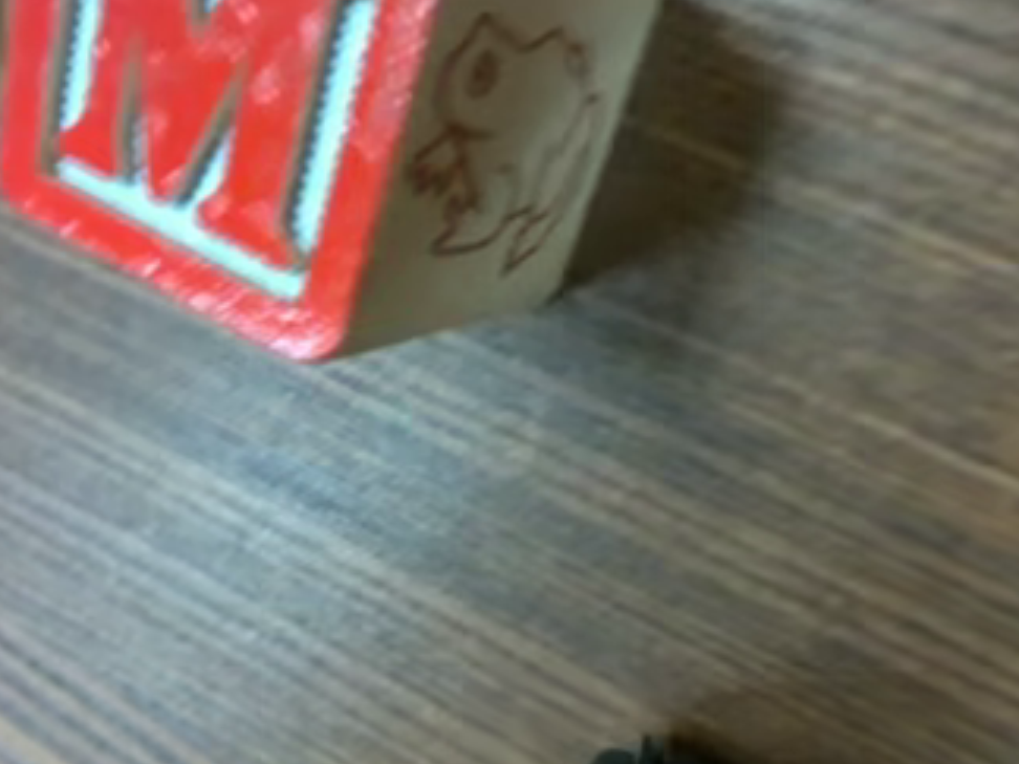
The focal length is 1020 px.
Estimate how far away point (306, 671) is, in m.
0.110
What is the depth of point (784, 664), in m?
0.090
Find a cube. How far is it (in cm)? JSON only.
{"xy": [325, 48], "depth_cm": 5.6}
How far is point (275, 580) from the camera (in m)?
0.109
